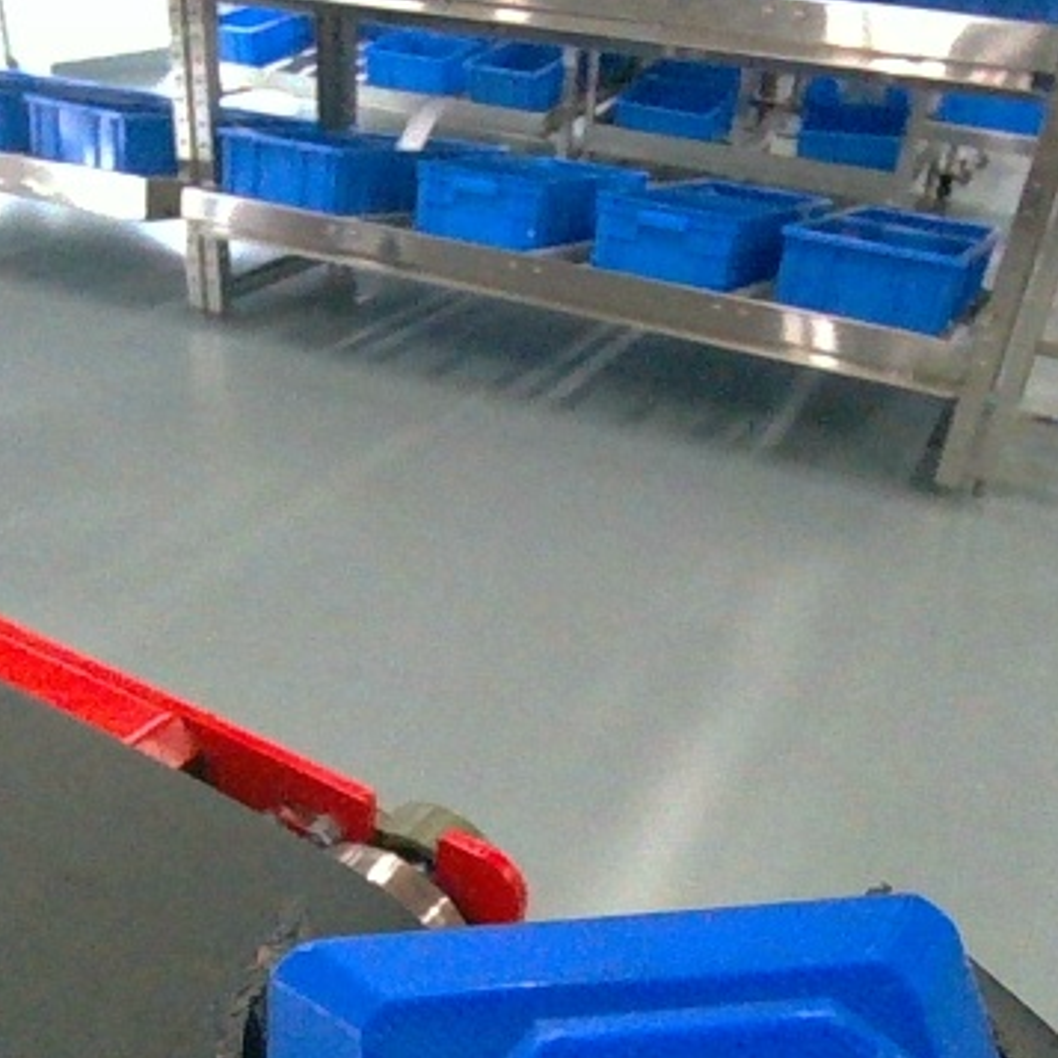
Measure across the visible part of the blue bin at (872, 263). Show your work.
Actual span ≈ 39.5 cm
Edges: (787, 246), (978, 285)
Span in the image = sqrt((978 - 787)^2 + (285 - 246)^2) = 195 px
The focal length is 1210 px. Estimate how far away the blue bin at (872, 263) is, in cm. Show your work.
Depth = focal length * actual span / span in the image = 1210 * 39.5 / 195 = 245.1 cm
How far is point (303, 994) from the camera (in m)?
0.073
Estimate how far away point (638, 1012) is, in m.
0.069
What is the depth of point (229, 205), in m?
2.917
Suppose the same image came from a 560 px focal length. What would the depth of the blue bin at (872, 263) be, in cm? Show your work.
Depth = focal length * actual span / span in the image = 560 * 39.5 / 195 = 113.4 cm
